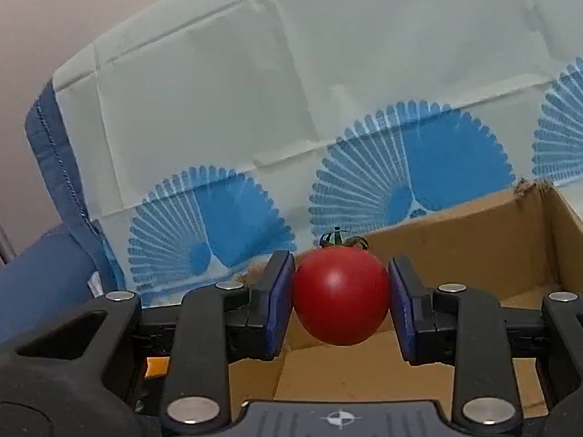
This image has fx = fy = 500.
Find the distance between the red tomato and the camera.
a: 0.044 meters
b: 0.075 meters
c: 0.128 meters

c: 0.128 meters

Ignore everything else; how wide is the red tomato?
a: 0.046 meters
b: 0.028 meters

b: 0.028 meters

